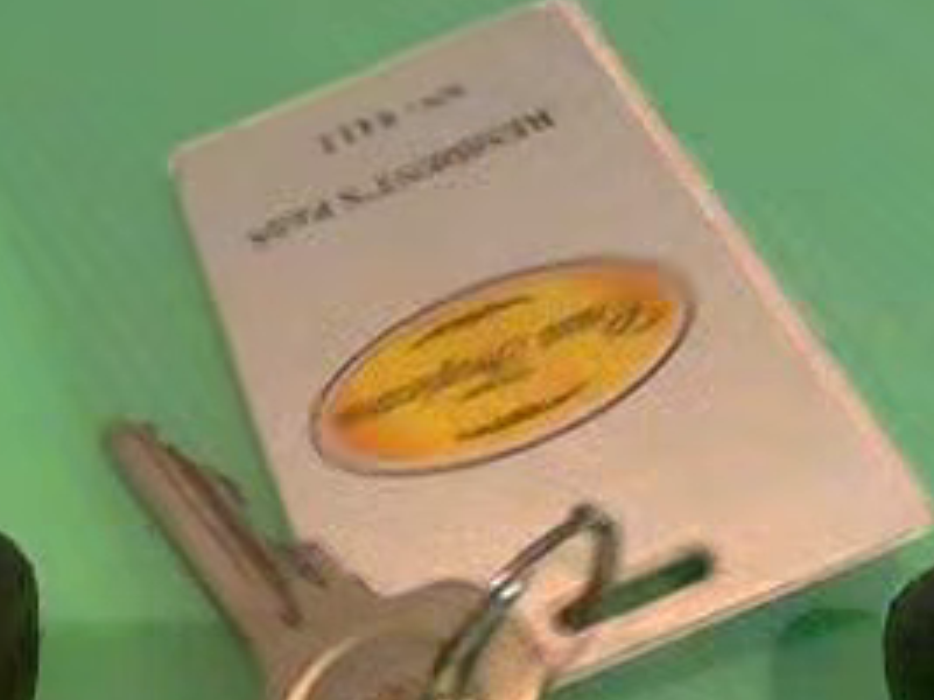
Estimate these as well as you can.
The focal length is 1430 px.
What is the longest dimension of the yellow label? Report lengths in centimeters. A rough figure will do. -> 4 centimetres
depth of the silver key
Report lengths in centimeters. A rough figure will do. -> 12 centimetres
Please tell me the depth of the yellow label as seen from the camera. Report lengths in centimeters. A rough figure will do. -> 14 centimetres
